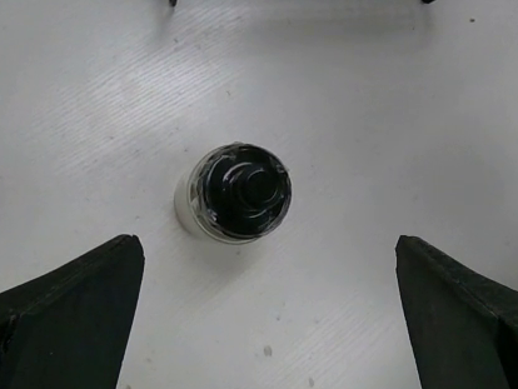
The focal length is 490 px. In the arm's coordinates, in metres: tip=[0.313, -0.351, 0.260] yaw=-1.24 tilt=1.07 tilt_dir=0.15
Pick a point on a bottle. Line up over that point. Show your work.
Bottle: at (232, 200)
Where the gripper would land: (183, 260)
Offset right in the image ≈ 0.015 m
Offset up in the image ≈ 0.031 m
Image right, in the arm's axes = (cos(yaw), sin(yaw)) = (cos(-1.24), sin(-1.24)) = (0.325, -0.946)
Image up, in the arm's axes = (-sin(yaw), cos(yaw)) = (0.946, 0.325)
Move = offset right × image right + offset up × image up = 0.015 × (0.325, -0.946) + 0.031 × (0.946, 0.325) = (0.034, -0.004) m
New position = tip + move = (0.313, -0.351) + (0.034, -0.004) = (0.347, -0.355) m
Distance to move = √(0.034² + (-0.004)²) = 0.034 m
Already lined up (within 0.02 m)? 0.034 ≥ 0.02, so no
